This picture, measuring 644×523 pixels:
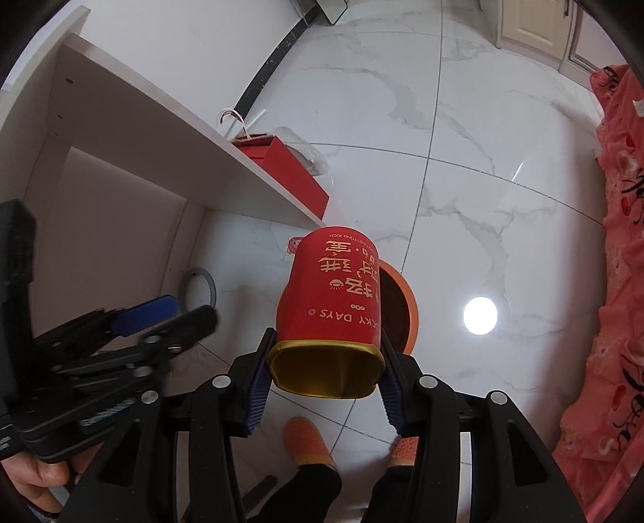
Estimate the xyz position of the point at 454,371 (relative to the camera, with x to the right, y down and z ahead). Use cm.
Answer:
(32.4, 24.1, 50.6)

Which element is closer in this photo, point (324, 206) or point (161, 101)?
point (161, 101)

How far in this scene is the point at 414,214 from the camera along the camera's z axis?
1.963ft

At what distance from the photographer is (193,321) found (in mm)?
122

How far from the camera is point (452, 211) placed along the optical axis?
56.1 centimetres

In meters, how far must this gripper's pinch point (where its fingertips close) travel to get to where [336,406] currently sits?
0.57

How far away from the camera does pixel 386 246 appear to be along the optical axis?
0.61 metres

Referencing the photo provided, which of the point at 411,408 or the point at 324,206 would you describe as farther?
the point at 324,206

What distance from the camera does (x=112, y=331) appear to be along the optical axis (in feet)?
0.41

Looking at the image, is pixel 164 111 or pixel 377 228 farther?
pixel 377 228

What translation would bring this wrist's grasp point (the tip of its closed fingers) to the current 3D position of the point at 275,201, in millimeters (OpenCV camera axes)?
(-94, -184, 365)

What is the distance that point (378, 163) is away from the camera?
0.65 m

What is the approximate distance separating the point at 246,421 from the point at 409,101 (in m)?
0.90

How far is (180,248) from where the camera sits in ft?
2.70

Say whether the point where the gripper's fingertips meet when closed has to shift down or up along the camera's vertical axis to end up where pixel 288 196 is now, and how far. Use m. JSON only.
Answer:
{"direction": "up", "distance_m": 0.181}

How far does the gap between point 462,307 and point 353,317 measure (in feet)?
1.79

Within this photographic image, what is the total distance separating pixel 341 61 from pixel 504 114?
687mm

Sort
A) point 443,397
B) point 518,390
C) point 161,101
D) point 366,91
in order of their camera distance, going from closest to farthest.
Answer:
point 443,397, point 161,101, point 518,390, point 366,91

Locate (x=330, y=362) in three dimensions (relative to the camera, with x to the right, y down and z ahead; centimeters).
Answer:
(0.5, 4.6, 12.1)

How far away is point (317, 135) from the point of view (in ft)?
2.44

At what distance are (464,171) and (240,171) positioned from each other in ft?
1.87

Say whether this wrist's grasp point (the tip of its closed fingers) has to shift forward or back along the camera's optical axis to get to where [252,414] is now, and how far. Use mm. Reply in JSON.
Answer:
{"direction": "back", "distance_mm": 60}

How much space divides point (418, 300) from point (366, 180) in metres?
0.36

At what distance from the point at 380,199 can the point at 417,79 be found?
0.53 metres

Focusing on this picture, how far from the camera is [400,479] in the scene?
1.284ft

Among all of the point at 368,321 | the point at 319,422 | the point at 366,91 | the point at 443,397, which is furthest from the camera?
the point at 366,91

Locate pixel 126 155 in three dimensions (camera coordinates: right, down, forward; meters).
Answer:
(-0.422, -0.255, 0.369)
